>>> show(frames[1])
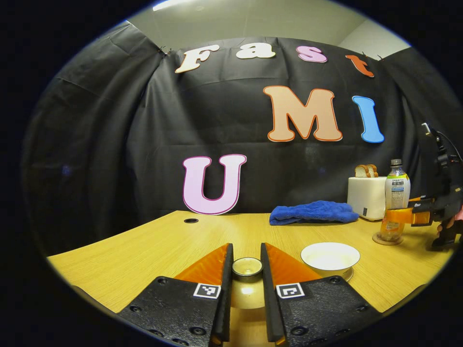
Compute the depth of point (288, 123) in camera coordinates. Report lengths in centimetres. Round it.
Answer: 61 cm
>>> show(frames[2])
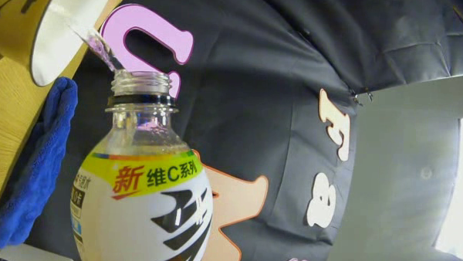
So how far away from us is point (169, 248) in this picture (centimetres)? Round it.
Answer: 7 cm
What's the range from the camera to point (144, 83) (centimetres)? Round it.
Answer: 9 cm
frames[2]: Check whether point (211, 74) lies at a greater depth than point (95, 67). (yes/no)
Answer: yes
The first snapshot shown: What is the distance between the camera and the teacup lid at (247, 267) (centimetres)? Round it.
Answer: 10 cm
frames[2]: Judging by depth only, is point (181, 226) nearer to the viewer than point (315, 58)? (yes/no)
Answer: yes
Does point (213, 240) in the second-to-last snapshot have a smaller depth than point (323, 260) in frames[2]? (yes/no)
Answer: yes
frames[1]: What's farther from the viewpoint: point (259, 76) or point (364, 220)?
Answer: point (259, 76)
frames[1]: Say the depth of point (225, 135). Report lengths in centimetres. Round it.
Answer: 68 cm
